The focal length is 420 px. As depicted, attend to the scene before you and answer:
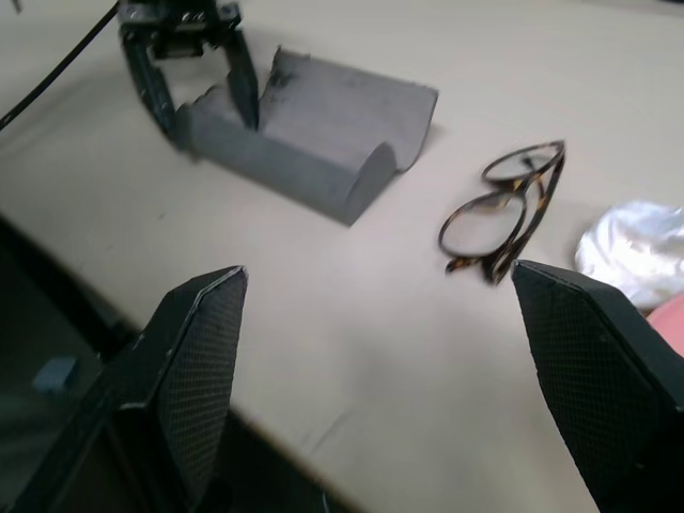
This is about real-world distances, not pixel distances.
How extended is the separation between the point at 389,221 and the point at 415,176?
46mm

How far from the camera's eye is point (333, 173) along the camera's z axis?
24.5 cm

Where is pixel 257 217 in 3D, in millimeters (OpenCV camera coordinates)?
(-50, -22, 256)

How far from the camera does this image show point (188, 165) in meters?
0.294

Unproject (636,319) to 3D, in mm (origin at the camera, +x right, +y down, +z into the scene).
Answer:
(48, 10, 68)

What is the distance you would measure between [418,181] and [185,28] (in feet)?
0.634

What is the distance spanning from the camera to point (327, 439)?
16.9 cm

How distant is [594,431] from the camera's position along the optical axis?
0.227 ft

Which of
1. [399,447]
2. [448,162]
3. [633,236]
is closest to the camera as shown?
[399,447]

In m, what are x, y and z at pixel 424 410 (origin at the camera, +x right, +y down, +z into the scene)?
(0.035, 0.064, 0.172)

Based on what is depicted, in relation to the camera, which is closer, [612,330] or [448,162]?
[612,330]

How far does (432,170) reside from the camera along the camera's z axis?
0.279m

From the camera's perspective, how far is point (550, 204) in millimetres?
251

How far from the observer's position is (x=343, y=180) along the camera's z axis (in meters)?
0.243

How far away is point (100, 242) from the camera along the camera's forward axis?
9.78 inches

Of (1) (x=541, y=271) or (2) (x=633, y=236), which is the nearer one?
(1) (x=541, y=271)

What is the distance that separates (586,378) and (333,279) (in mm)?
157

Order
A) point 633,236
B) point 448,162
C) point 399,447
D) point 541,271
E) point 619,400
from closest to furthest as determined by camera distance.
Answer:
point 619,400
point 541,271
point 399,447
point 633,236
point 448,162

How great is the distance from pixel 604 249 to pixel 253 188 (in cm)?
20.5

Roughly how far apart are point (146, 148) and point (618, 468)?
0.327 meters

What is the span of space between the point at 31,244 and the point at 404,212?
22.9 centimetres

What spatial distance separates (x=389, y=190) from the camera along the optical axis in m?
0.267

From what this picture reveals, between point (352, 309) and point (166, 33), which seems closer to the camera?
point (352, 309)
